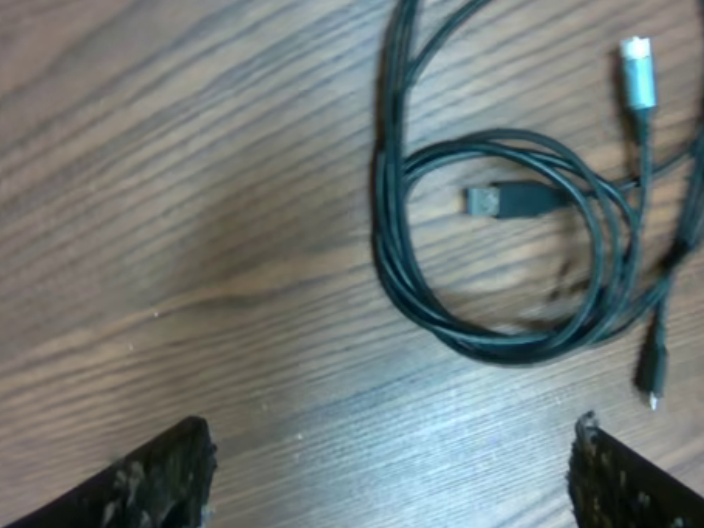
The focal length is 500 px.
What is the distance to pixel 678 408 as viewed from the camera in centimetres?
24.7

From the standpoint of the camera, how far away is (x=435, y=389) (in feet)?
0.79

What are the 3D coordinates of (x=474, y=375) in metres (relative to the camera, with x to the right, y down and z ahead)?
(0.060, 0.054, 0.240)

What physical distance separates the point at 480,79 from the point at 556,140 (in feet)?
0.14

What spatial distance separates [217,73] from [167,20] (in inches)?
1.03

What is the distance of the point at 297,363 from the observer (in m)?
0.24

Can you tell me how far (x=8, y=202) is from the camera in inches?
8.63

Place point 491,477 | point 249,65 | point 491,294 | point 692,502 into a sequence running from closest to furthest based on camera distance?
1. point 692,502
2. point 249,65
3. point 491,294
4. point 491,477

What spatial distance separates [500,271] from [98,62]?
18.9 centimetres

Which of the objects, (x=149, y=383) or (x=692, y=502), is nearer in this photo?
(x=692, y=502)

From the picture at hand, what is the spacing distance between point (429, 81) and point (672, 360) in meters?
0.18

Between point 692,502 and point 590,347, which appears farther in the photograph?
point 590,347

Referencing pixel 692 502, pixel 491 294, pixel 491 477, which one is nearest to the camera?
pixel 692 502

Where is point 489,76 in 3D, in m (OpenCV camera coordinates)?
(0.059, -0.080, 0.211)

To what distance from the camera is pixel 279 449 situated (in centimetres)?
24.6

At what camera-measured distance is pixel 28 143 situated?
21.4cm

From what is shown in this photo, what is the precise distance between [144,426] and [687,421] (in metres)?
0.28

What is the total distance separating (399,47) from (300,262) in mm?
100

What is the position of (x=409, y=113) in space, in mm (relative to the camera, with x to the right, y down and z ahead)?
(25, -64, 214)

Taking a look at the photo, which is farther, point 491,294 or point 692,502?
point 491,294

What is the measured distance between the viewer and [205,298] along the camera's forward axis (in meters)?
0.23

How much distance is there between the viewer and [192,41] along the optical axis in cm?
20.7

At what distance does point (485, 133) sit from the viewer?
0.21 m
